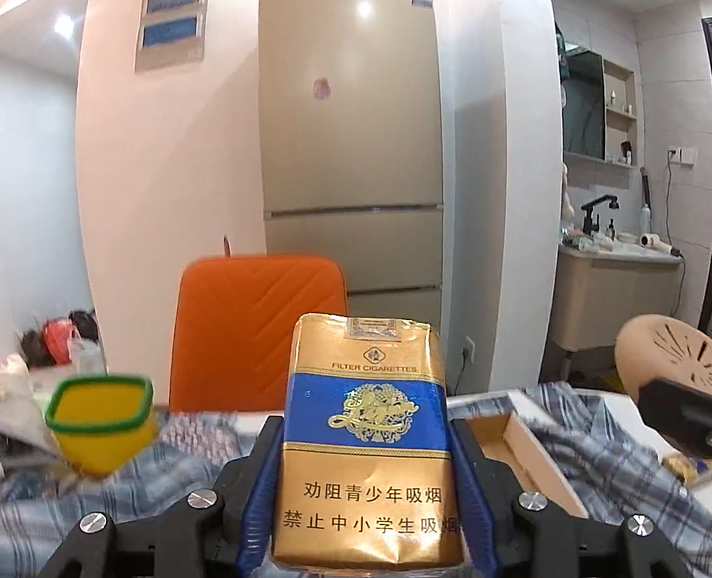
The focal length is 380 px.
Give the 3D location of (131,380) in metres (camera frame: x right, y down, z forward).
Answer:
(-0.281, 0.108, 0.410)

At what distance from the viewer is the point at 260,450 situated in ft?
0.304

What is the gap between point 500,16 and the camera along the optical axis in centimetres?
100.3

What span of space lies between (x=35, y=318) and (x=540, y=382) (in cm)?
360.3

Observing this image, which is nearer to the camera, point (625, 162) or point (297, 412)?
point (297, 412)

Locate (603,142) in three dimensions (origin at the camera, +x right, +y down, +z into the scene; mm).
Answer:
(1220, -767, 1528)

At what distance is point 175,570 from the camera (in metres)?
0.049

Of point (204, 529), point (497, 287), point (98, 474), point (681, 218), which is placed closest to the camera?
point (204, 529)

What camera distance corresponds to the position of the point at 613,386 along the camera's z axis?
176.1 cm

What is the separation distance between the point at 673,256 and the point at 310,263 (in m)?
1.702

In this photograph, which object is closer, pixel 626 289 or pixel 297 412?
pixel 297 412

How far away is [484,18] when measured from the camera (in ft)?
3.637

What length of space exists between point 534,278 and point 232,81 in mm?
1396

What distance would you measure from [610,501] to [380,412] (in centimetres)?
37.0

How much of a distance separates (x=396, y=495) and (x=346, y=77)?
1.078 meters

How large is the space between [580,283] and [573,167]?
693 mm

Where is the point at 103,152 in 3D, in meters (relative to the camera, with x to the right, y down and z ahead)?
(-1.086, -0.620, 1.326)

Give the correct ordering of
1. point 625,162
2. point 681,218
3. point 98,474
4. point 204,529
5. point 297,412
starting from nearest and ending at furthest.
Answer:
point 204,529
point 297,412
point 98,474
point 681,218
point 625,162

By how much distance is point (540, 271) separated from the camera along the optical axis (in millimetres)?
1263

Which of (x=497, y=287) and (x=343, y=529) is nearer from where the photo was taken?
(x=343, y=529)

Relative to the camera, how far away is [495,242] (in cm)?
128.1

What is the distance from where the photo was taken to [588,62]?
1409mm

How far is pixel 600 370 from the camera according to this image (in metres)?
1.931
